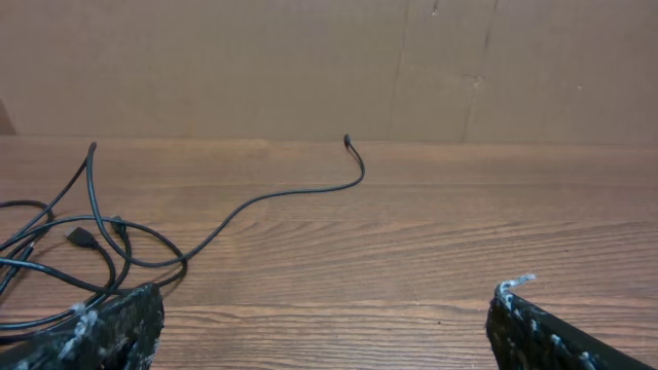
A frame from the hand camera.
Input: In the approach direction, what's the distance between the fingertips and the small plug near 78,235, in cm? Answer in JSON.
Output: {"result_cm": 22.4}
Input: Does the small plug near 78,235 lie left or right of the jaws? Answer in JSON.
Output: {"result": "left"}
